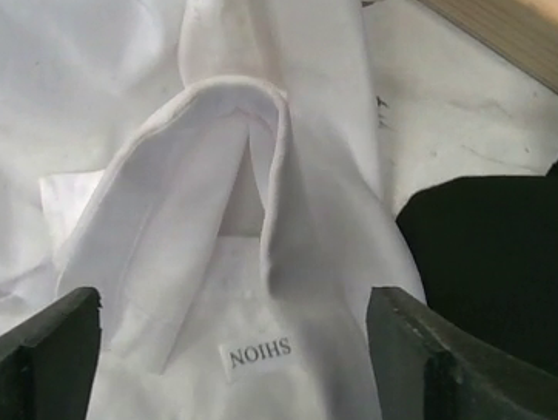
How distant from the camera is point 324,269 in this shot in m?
0.20

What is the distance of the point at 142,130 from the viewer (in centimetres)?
18.5

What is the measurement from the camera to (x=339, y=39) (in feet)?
0.70

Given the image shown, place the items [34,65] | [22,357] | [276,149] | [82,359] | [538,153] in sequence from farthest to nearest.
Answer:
[538,153] → [34,65] → [276,149] → [82,359] → [22,357]

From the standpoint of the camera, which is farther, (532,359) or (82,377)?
(532,359)

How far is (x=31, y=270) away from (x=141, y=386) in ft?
0.20

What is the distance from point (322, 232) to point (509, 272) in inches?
2.38

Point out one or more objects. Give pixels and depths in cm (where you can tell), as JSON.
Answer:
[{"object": "label", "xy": [256, 352]}, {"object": "collar", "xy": [213, 156], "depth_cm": 21.4}]

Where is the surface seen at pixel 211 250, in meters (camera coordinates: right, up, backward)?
(-0.027, -0.016, -0.239)

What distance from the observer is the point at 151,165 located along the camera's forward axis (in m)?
0.20

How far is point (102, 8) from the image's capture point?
0.669 feet

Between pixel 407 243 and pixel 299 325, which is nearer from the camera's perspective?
pixel 299 325

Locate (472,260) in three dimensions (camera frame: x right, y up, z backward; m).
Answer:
(0.064, -0.017, -0.204)

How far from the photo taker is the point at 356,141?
0.21m

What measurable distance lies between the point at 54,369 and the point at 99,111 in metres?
0.13

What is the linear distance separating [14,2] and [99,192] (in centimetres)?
6.8

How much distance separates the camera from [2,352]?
0.318ft

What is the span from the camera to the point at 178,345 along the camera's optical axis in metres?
0.23
